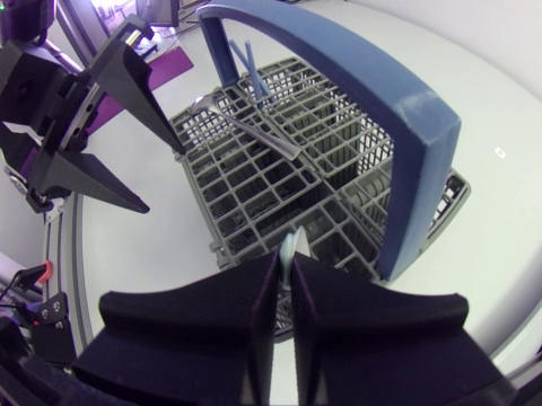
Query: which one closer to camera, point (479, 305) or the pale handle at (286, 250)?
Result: the pale handle at (286, 250)
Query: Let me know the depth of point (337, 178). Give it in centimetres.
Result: 15.4 centimetres
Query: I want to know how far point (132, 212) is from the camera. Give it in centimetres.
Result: 34.4 centimetres
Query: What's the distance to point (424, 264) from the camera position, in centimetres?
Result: 21.7 centimetres
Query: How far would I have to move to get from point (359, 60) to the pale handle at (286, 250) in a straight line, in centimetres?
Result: 7.8 centimetres
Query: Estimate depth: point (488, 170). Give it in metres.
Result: 0.242 metres
